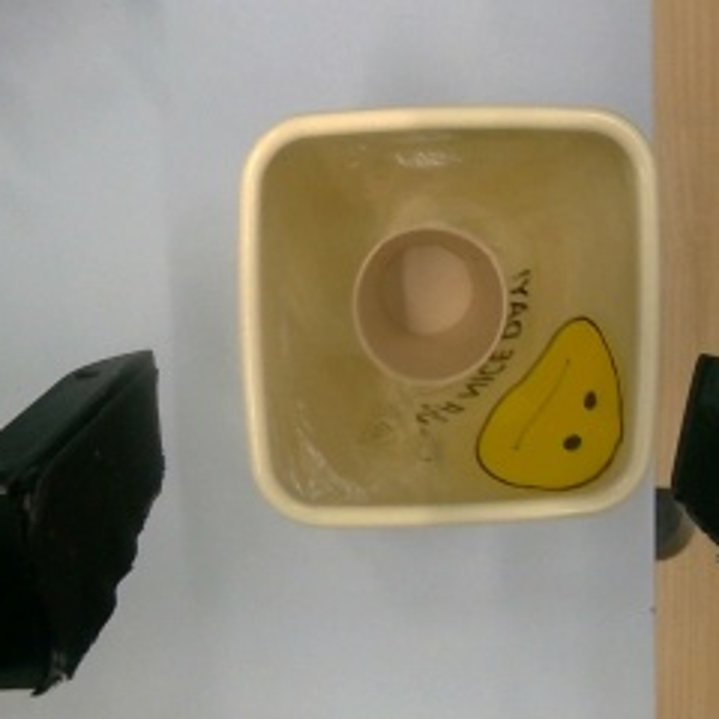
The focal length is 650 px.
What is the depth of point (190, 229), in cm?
38.5
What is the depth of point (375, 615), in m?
0.41
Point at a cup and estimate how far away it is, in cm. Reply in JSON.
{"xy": [429, 301], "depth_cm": 38.2}
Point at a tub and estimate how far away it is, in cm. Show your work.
Location: (289, 372)
Edges: (243, 322), (653, 310)
Span in the image = √((653 - 243)² + (322 - 310)²) = 410 px
True span ≈ 15.9 cm
Depth = focal length · true span / span in the image = 650 · 15.9 / 410 = 25.2 cm
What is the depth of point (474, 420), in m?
0.32
